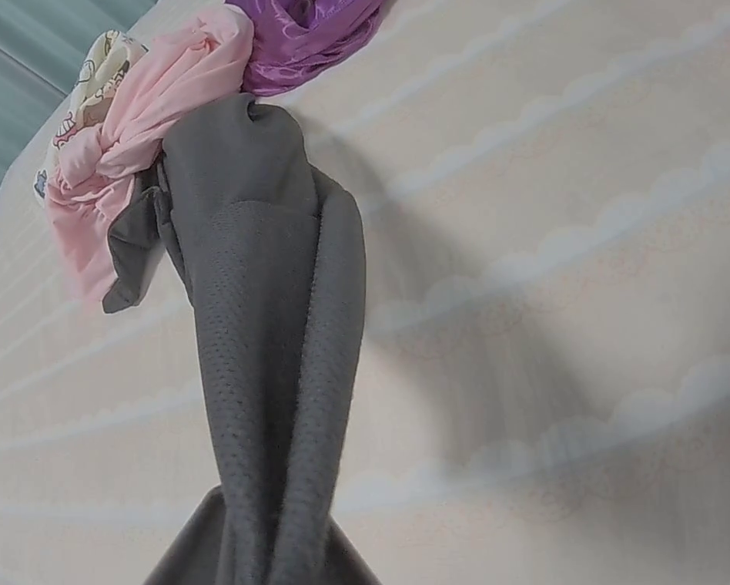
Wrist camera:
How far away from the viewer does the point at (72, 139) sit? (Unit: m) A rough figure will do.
0.30 metres
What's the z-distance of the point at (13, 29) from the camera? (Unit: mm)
979 millimetres
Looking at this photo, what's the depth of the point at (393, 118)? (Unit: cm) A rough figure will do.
26 centimetres
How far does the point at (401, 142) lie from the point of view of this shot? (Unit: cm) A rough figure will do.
24 centimetres
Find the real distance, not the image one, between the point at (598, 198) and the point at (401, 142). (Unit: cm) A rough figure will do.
12 centimetres
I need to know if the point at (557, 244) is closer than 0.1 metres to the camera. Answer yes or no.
no
